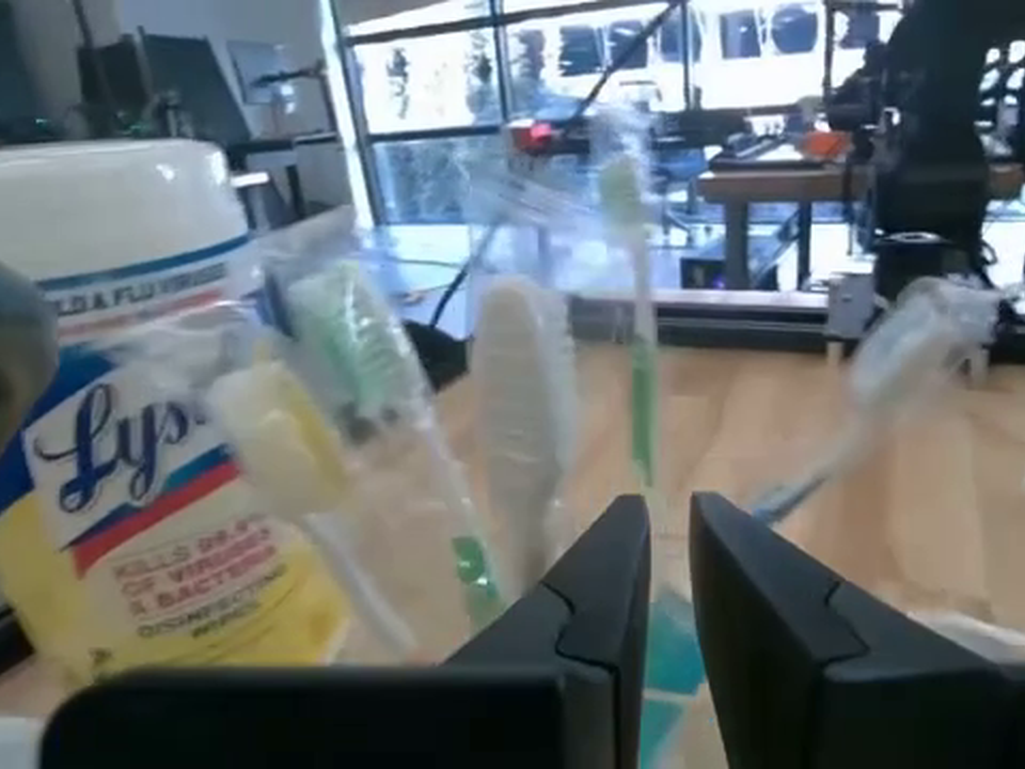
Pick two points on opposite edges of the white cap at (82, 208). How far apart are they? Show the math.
True size ≈ 3.6 cm
Opposite edges: (76, 144), (89, 269)
Size in the image = sqrt((89 - 76)^2 + (269 - 144)^2) = 126 px
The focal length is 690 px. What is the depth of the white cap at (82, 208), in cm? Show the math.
Depth = focal length * true size / size in the image = 690 * 3.6 / 126 = 19.7 cm
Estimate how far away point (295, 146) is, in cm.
407.5
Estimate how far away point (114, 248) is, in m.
0.198
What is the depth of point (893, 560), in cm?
33.1
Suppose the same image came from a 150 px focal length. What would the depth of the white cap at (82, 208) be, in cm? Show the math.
Depth = focal length * true size / size in the image = 150 * 3.6 / 126 = 4.3 cm
